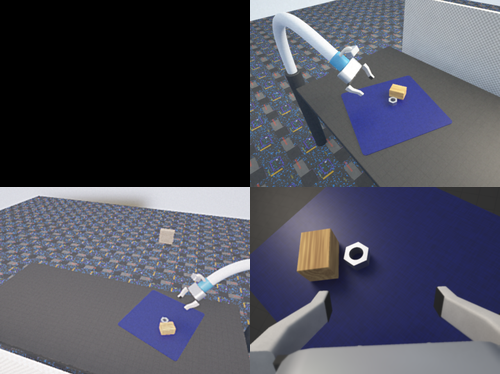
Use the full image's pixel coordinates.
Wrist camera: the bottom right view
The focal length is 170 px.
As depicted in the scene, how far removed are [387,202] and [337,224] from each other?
0.352 ft

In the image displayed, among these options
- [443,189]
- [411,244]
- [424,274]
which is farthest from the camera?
[443,189]

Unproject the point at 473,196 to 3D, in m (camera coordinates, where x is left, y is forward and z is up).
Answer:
(-0.182, 0.319, 0.156)

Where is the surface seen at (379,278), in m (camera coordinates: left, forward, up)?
(-0.007, 0.282, 0.003)

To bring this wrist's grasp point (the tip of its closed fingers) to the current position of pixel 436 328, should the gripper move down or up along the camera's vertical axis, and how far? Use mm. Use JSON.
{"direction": "down", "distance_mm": 51}

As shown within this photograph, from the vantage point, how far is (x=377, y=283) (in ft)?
0.918

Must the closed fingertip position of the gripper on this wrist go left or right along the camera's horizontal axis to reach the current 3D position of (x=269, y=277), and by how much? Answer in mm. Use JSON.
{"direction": "left", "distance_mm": 200}

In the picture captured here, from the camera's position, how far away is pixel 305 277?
0.281m

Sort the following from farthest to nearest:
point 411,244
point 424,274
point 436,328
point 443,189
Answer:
point 443,189
point 411,244
point 424,274
point 436,328

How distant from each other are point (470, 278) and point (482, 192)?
180 mm

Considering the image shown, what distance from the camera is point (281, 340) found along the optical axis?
99mm

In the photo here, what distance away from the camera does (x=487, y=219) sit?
0.965 ft

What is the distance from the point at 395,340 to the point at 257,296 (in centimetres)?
24.8

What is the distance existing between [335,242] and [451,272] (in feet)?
0.650

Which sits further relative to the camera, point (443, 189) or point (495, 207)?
point (443, 189)

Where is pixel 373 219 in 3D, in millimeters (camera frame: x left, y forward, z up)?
(3, 328, 117)

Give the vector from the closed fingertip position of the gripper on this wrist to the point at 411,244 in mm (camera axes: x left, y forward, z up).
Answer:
(-55, 137, 80)

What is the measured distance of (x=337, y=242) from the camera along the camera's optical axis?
305 millimetres

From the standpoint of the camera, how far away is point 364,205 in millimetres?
344

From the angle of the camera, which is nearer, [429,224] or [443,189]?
[429,224]

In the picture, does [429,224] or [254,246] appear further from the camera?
[254,246]

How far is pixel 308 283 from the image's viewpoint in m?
0.297

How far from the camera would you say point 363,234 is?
31.8 cm

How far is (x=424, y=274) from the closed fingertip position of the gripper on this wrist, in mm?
137

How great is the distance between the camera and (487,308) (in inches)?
9.55

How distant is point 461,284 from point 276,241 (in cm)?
35.0

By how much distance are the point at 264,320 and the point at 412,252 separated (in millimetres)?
275
